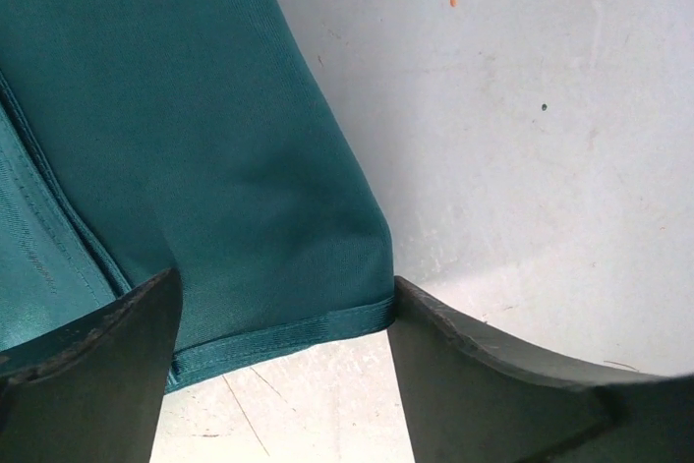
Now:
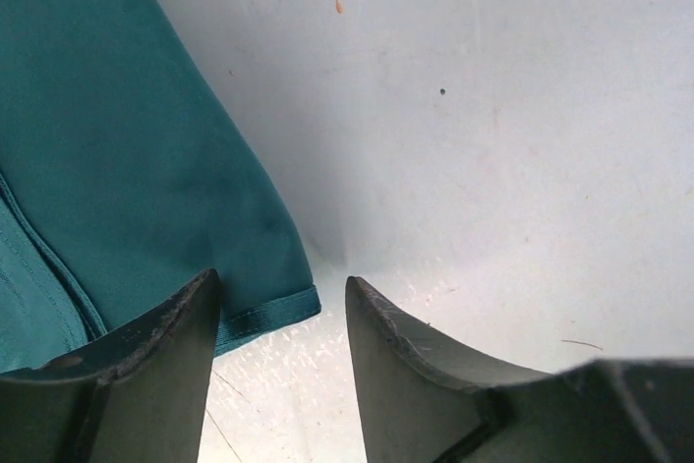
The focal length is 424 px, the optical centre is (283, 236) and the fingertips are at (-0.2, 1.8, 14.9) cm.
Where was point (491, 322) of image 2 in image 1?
[540, 339]
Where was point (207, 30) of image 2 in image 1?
[301, 7]
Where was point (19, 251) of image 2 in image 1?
[56, 235]
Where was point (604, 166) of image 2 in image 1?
[687, 200]
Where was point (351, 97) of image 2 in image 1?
[447, 102]
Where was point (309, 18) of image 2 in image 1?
[418, 8]
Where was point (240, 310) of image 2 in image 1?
[307, 314]
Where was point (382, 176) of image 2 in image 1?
[463, 188]
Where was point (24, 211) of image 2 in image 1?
[64, 190]
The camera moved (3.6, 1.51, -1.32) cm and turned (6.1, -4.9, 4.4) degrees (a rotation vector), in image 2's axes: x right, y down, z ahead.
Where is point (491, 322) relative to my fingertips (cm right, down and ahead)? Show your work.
Match in image 1: (540, 339)
Lens distortion: small
Corrected for the turn = (540, 339) rotated by (-6.1, 4.9, -4.4) degrees = (611, 372)
Disparity in x = 611 - 491 = 120 px
Pixels from centre = 611 - 283 = 328 px
Depth = (focal length * move right - pixels from centre * move ahead) / disparity = (424 * 3.6 - 328 * (-1.32)) / 120 = (1526.4 - (-432.96)) / 120 = 1959.36 / 120 = 16.3 cm
Right of the camera = (x - centre x) * depth / focal length = (491 - 283) * 16.3 / 424 = 8.0 cm
Down from the camera = (y - centre y) * depth / focal length = (322 - 236) * 16.3 / 424 = 3.3 cm
From the fingertips = (right, down, depth) - fingertips = (8.0, 3.3, 16.3) - (-0.2, 1.8, 14.9) = (8.2, 1.5, 1.4) cm
Would the fingertips close on that exact spot? no
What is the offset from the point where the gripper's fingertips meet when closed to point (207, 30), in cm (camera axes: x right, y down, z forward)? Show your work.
Match in image 1: (301, 7)
Lens distortion: small
Corrected for the turn = (301, 7) rotated by (-6.1, 4.9, -4.4) degrees = (321, 59)
Disparity in x = 321 - 207 = 114 px
Pixels from centre = 321 - 283 = 38 px
Depth = (focal length * move right - pixels from centre * move ahead) / disparity = (424 * 3.6 - 38 * (-1.32)) / 114 = (1526.4 - (-50.16)) / 114 = 1576.56 / 114 = 13.8 cm
Right of the camera = (x - centre x) * depth / focal length = (207 - 283) * 13.8 / 424 = -2.5 cm
Down from the camera = (y - centre y) * depth / focal length = (30 - 236) * 13.8 / 424 = -6.7 cm
From the fingertips = (right, down, depth) - fingertips = (-2.5, -6.7, 13.8) - (-0.2, 1.8, 14.9) = (-2.3, -8.5, -1.1) cm
Would the fingertips close on that exact spot? no
